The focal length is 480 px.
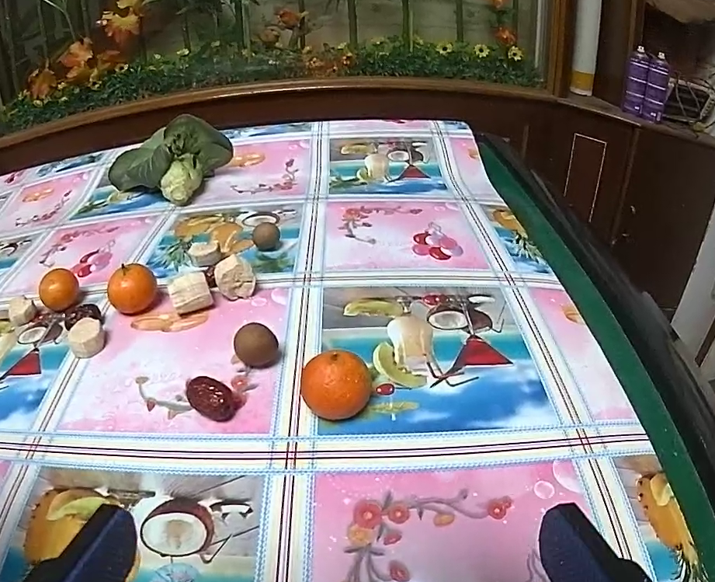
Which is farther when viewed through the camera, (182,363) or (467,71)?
(467,71)

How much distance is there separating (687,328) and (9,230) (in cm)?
188.0

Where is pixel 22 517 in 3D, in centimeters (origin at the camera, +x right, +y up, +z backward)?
(-16.2, -10.1, -16.8)

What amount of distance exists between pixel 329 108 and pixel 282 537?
4.039 feet

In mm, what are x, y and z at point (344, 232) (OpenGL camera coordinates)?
(-11, 49, -399)

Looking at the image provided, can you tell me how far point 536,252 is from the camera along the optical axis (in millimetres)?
376

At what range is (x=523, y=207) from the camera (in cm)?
46.1

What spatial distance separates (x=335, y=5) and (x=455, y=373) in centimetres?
128.9

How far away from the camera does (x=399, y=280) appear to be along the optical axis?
334 mm

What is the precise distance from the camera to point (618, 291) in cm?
31.6

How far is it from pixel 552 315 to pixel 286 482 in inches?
8.09

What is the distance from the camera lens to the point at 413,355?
267 millimetres

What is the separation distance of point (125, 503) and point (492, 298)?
0.26 metres

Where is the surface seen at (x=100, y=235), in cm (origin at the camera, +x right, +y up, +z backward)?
(-24.8, 6.3, -41.8)

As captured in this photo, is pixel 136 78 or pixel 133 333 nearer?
pixel 133 333

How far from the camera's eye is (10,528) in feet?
0.53

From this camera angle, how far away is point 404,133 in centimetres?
56.8

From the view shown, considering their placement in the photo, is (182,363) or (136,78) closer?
(182,363)

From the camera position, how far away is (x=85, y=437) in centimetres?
21.3

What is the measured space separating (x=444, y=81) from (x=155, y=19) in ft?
2.74

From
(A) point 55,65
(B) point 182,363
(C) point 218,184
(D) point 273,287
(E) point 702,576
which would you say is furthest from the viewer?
(A) point 55,65

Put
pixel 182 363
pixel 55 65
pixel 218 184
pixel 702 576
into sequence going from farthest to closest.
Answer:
pixel 55 65 → pixel 218 184 → pixel 182 363 → pixel 702 576

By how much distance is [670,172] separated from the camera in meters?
1.19
